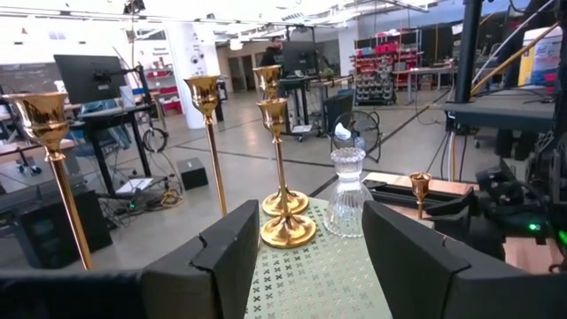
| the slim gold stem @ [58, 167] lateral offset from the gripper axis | Left: 176 mm |
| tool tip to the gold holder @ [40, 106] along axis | 87 mm |
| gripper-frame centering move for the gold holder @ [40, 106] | Left: 169 mm, up: 26 mm |
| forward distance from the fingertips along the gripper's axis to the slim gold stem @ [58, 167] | 95 mm |
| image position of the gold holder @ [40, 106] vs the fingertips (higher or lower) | Higher |
